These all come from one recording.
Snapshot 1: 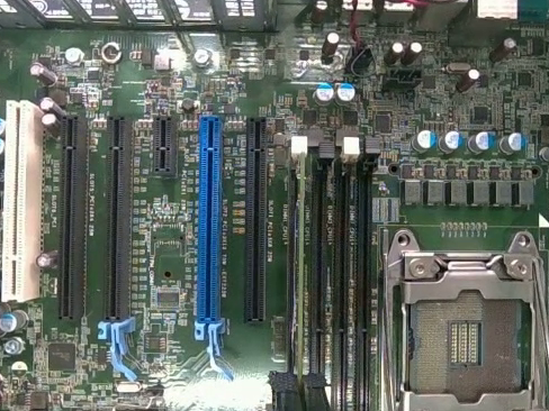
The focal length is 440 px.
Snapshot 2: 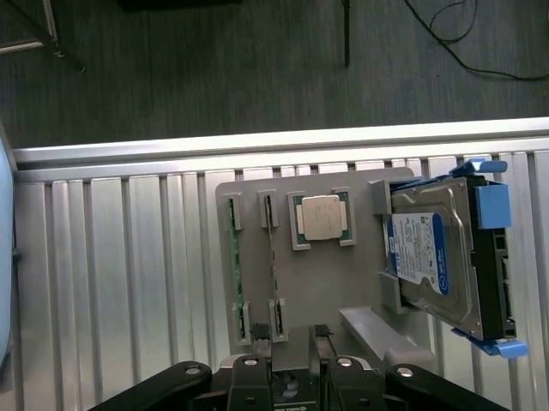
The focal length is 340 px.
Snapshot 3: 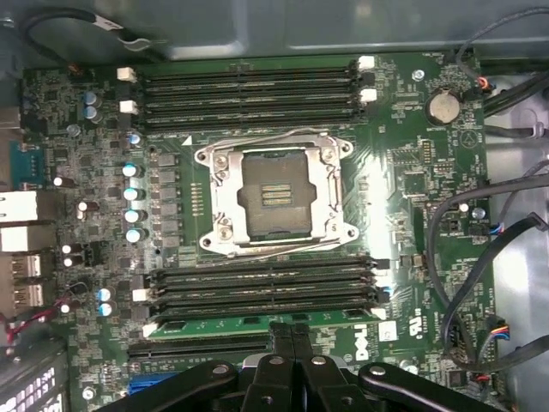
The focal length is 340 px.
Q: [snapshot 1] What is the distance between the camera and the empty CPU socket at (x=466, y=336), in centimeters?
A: 19.8 centimeters
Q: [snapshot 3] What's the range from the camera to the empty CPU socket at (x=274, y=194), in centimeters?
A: 22.0 centimeters
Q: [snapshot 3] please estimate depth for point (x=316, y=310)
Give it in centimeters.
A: 21.9 centimeters
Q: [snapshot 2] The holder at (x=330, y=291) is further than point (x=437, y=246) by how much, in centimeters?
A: 10.5 centimeters
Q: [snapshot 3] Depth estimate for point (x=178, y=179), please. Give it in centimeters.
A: 22.0 centimeters
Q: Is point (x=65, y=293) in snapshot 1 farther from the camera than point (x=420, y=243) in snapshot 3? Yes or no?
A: No
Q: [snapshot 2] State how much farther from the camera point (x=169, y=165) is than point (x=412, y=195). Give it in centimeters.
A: 7.9 centimeters
